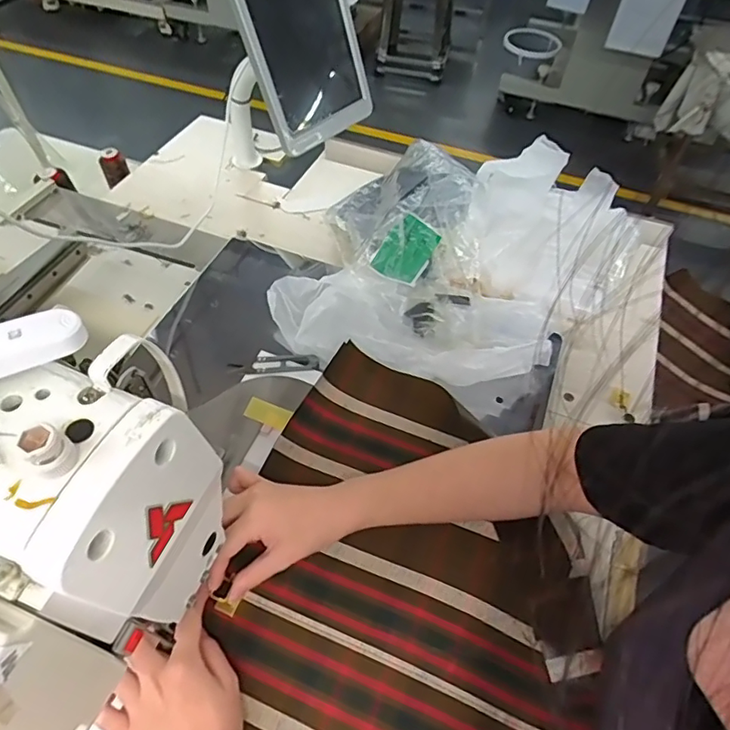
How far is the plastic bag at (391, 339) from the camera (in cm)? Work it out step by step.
Edges: (267, 304), (551, 352)
Physical span ≈ 33.5 cm
Span in pixels = √((551 − 267)² + (352 − 304)²) = 288 px
Focal length ≈ 530 px
Distance = focal length × physical span / span in pixels = 530 × 33.5 / 288 = 61.6 cm
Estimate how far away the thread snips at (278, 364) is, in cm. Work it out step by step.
Edges: (227, 366), (318, 362)
Physical span ≈ 10.3 cm
Span in pixels = √((318 − 227)² + (366 − 362)²) = 91 px
Distance = focal length × physical span / span in pixels = 530 × 10.3 / 91 = 60.0 cm
